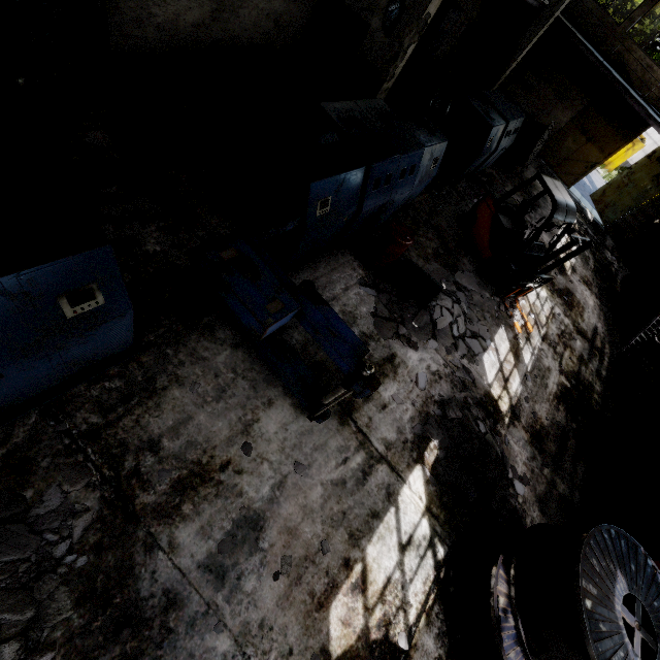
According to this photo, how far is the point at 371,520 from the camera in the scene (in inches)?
189

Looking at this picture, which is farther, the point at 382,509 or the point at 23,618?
the point at 382,509

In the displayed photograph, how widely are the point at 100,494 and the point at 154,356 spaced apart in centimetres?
166

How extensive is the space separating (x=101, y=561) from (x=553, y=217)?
10322 mm

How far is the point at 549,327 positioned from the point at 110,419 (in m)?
11.0

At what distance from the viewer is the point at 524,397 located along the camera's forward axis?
778cm

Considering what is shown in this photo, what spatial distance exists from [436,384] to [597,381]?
665 cm

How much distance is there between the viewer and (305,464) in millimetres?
4711

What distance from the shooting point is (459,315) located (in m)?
7.71

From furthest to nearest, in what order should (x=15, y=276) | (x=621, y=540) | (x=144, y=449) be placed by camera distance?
(x=621, y=540), (x=144, y=449), (x=15, y=276)

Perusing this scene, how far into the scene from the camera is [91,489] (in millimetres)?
3533

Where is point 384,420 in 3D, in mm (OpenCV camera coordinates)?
(931, 1551, 5672)

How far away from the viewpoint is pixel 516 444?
6.94 metres

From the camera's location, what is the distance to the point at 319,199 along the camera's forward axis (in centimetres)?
512

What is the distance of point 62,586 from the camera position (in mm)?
3131

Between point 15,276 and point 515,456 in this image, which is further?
point 515,456

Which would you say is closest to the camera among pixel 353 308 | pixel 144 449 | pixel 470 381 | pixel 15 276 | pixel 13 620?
pixel 15 276

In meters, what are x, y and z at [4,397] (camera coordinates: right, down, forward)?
(-3.17, 0.66, 3.21)

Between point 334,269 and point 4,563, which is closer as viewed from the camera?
point 4,563

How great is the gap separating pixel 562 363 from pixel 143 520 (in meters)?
10.4

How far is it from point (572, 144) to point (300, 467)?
2119 cm

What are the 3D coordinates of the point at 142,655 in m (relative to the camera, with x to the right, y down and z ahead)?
(-1.80, 3.13, 3.18)

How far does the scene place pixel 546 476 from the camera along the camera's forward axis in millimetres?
6934
